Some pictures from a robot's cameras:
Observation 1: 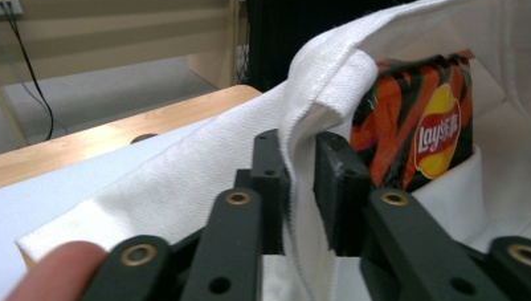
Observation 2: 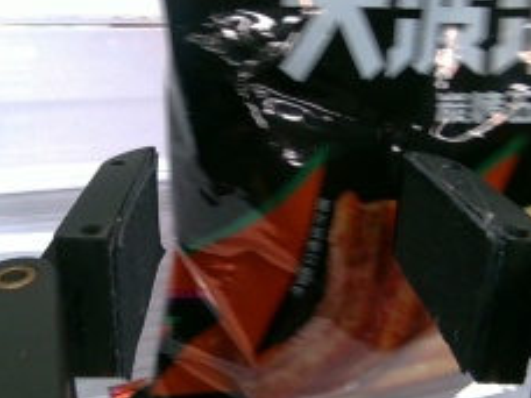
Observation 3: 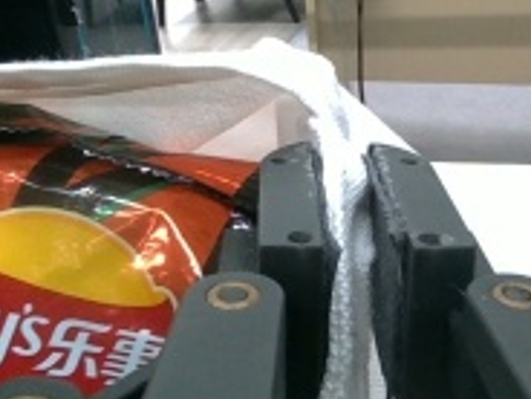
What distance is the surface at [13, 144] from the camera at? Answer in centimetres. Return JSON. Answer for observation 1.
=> {"estimate_cm": 139.5}
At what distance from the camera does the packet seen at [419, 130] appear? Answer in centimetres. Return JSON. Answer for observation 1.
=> {"estimate_cm": 15.9}
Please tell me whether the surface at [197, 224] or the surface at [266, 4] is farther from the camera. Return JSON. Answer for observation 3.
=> {"estimate": "surface at [266, 4]"}
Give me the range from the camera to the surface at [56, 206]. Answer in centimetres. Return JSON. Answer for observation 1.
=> {"estimate_cm": 29.3}
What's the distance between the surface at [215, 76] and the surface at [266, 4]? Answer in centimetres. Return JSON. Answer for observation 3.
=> {"estimate_cm": 350.6}
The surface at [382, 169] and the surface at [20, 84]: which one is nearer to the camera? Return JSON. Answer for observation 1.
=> {"estimate": "surface at [382, 169]"}
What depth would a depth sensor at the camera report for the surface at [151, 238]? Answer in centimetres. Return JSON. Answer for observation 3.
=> {"estimate_cm": 15.9}
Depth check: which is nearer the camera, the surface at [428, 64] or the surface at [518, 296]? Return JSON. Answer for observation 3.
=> {"estimate": "surface at [518, 296]"}
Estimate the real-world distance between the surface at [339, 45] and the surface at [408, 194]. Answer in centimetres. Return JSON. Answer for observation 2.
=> {"estimate_cm": 3.0}
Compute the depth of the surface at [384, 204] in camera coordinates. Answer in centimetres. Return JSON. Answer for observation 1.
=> {"estimate_cm": 6.8}
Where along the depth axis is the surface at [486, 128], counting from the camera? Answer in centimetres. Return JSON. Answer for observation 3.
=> {"estimate_cm": 207.4}
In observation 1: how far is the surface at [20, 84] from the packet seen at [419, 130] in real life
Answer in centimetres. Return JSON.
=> {"estimate_cm": 158.1}
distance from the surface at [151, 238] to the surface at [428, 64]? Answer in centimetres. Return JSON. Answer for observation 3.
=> {"estimate_cm": 150.3}
